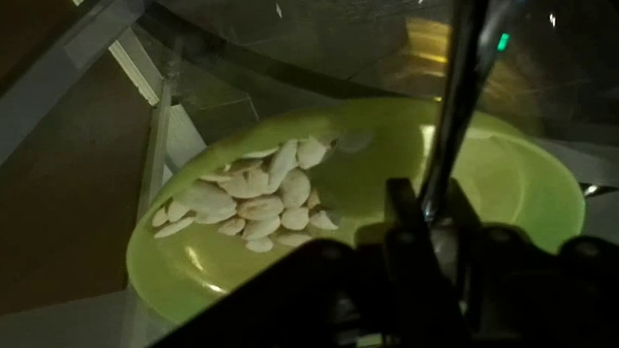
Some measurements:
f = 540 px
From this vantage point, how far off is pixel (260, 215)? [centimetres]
I'd say 20.8 cm.
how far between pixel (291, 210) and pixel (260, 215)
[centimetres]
approx 1.2 cm
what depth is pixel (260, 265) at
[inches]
10.0 in.
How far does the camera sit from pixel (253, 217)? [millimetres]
Somewhere near 208 mm.
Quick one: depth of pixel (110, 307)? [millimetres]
The camera is 291 mm from pixel (110, 307).
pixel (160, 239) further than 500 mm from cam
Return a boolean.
False
